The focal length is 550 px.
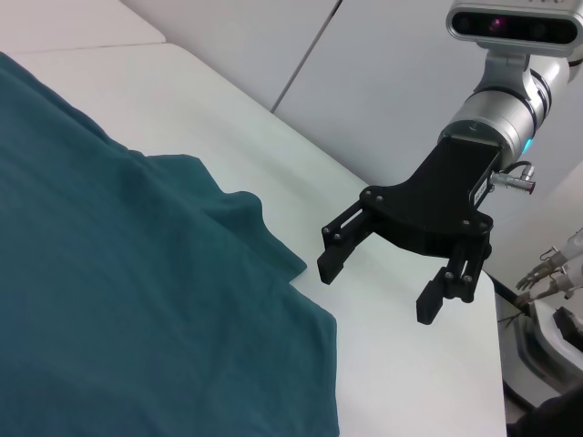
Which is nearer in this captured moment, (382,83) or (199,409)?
(199,409)

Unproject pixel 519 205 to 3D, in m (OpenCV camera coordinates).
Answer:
(0.321, -0.023, 0.768)

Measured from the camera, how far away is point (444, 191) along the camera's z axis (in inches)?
14.88

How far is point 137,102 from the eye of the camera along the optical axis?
601 millimetres

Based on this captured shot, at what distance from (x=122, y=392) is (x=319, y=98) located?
22.74 inches

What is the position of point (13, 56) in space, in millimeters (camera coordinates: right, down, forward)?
(-258, -157, 532)

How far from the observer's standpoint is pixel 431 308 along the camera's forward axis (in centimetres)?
32.9

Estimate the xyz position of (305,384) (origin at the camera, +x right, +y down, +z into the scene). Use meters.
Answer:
(0.014, 0.115, 0.394)

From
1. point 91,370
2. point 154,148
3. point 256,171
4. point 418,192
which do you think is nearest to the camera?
point 91,370

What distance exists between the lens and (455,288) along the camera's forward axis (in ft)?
1.092

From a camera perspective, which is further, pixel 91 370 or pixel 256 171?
pixel 256 171

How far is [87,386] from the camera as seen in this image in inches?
11.75

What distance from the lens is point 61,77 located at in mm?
551

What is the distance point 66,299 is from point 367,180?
55.6 centimetres

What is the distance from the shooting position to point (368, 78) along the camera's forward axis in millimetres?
766

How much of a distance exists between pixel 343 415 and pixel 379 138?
480 mm

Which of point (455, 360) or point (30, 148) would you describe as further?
point (455, 360)

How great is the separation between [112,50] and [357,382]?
1.603 ft

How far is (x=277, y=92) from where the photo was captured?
32.13 inches

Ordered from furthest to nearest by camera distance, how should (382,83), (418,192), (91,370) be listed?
(382,83) > (418,192) > (91,370)

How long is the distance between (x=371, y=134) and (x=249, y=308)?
445mm

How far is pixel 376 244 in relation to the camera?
660mm

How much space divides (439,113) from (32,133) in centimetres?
51.6
